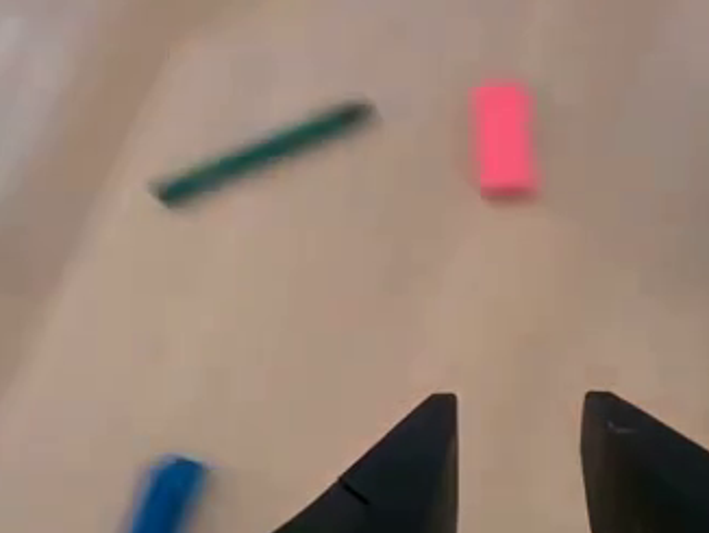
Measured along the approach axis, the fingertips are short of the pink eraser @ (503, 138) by 16.7 cm.
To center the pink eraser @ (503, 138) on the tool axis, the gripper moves 0.8 cm to the right and 2.7 cm up.
